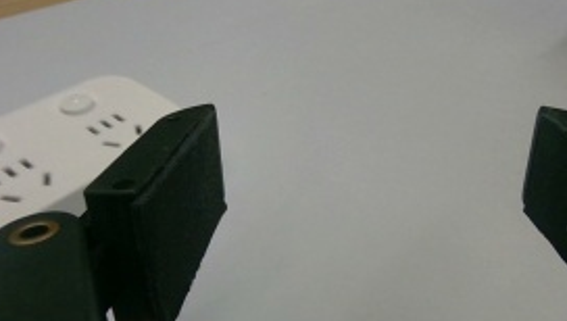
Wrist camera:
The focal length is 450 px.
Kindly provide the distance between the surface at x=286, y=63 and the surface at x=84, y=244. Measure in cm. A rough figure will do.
27 cm
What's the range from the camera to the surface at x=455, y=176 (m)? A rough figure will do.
0.23 m
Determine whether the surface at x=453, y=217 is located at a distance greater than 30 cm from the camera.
no
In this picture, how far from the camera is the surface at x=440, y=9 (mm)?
406 mm
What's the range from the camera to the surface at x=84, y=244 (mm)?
72 mm
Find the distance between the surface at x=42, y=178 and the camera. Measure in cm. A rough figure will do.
19 cm
